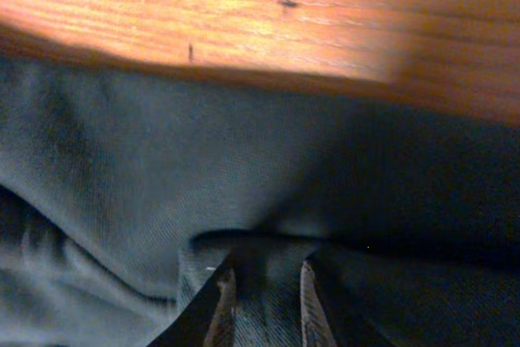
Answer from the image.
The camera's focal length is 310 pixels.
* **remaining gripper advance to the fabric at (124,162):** 1.5 inches
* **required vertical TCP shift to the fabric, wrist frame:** 1.0 inches up
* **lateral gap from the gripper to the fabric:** 2.2 inches left
